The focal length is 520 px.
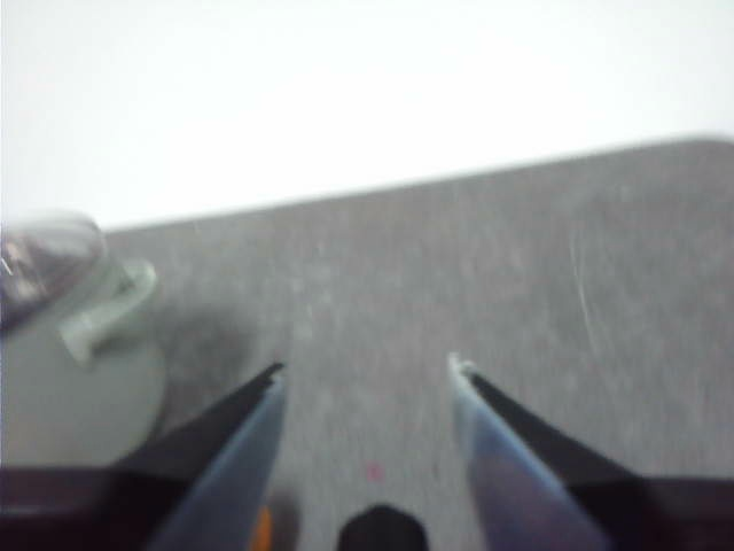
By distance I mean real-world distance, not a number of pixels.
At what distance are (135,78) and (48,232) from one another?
399mm

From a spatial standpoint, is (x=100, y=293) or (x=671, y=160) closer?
(x=100, y=293)

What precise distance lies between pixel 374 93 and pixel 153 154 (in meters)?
0.341

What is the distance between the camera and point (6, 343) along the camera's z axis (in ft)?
0.847

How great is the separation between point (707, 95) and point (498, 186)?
30.1 cm

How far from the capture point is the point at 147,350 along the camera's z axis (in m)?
0.346

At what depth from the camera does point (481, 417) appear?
0.348 ft

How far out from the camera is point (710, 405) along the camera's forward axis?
0.315 meters

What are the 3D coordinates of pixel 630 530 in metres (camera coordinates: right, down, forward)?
(0.030, 0.030, 0.061)

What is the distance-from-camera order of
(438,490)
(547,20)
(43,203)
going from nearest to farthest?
1. (438,490)
2. (547,20)
3. (43,203)

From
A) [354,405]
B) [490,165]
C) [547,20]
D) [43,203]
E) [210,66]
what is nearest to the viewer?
[354,405]

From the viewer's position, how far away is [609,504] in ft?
0.214

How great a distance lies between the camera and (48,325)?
0.277 m

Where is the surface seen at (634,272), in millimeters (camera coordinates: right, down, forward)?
(228, -1, 458)

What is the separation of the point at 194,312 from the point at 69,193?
0.428m

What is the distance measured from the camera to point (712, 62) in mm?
673

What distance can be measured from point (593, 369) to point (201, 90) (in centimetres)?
62.2

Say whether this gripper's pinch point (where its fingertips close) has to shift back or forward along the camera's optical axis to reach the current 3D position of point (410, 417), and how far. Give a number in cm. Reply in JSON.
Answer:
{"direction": "forward", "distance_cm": 21.7}

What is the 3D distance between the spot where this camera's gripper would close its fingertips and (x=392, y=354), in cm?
28.4

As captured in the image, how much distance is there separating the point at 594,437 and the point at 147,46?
2.311 ft

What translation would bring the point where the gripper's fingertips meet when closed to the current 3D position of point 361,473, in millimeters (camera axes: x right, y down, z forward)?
(-9, 96, 183)

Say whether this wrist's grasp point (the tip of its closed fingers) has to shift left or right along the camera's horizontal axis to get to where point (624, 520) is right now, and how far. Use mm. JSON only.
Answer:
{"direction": "right", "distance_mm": 30}

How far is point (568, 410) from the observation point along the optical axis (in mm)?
332

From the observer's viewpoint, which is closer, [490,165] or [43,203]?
[490,165]

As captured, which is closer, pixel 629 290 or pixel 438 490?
pixel 438 490

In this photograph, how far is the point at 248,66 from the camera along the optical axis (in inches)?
27.59

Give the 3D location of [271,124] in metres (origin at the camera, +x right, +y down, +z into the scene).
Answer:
(-0.150, -0.213, 0.740)
